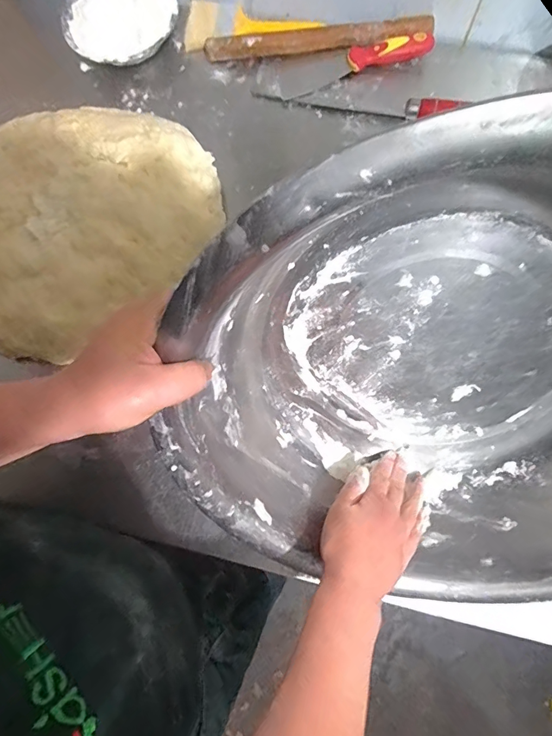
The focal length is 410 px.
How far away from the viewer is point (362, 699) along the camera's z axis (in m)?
0.282

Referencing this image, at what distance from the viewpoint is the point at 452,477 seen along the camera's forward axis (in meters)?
0.433

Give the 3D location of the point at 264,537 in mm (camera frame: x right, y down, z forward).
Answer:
(-10, 148, 371)

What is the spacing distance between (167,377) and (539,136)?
202 millimetres

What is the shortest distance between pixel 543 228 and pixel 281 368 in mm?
233

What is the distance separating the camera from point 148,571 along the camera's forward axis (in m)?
0.391

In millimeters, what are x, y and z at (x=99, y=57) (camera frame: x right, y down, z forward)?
(-230, -406, 529)

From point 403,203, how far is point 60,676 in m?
0.342

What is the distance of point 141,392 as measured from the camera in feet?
0.763

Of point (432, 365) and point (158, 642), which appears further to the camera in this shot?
point (432, 365)

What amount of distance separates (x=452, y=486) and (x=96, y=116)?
59.3 centimetres

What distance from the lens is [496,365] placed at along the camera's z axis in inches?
14.31

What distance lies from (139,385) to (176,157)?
1.215 ft

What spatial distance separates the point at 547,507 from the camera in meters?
0.376

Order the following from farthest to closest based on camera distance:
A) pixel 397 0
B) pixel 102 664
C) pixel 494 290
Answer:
pixel 397 0
pixel 494 290
pixel 102 664

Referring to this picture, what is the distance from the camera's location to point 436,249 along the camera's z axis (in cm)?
30.0

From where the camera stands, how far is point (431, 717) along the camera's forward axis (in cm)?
111.1

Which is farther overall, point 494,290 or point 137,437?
point 137,437

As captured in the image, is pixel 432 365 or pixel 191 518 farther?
pixel 191 518

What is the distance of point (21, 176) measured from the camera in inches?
18.90

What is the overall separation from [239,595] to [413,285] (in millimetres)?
585

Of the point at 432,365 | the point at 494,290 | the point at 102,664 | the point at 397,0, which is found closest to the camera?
the point at 102,664

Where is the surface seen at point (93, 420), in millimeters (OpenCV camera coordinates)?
(-101, 28, 235)
